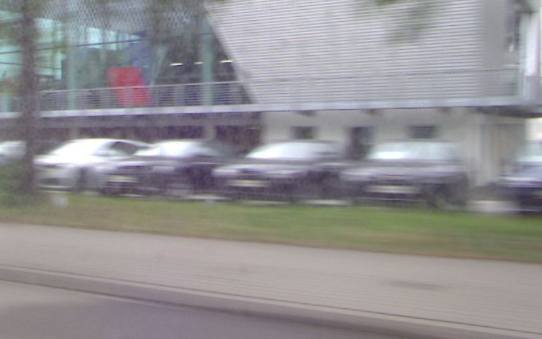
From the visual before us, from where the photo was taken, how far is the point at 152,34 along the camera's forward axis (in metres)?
10.2

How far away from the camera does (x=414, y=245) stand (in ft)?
27.2

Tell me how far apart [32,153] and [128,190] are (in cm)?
274

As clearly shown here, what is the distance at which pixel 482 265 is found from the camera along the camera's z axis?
7.34 metres

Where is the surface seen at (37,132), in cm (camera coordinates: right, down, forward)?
(-418, -62, 1188)

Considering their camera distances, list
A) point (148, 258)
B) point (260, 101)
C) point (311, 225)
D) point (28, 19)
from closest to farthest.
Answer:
1. point (148, 258)
2. point (311, 225)
3. point (28, 19)
4. point (260, 101)

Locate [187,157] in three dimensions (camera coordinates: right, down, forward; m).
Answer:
(-1.87, -0.25, 15.27)

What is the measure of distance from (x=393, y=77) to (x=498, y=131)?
11.1 m

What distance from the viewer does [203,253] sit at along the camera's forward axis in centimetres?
803

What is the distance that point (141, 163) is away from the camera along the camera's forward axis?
14.2 metres

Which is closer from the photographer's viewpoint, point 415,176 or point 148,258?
point 148,258

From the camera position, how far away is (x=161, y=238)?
8888 millimetres

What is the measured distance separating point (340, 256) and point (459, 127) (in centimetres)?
2042

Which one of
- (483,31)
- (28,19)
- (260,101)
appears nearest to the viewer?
(28,19)

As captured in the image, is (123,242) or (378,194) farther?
(378,194)

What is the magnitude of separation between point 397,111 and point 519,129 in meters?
20.7

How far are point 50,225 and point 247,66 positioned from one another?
830 inches

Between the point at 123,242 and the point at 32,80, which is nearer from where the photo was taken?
the point at 123,242

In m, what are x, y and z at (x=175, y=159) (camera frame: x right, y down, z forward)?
(-2.06, -0.20, 14.57)

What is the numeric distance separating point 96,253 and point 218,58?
4652cm

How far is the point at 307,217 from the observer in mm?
10212

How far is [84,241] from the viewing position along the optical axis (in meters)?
8.69

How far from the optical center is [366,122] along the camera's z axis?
28.6 m
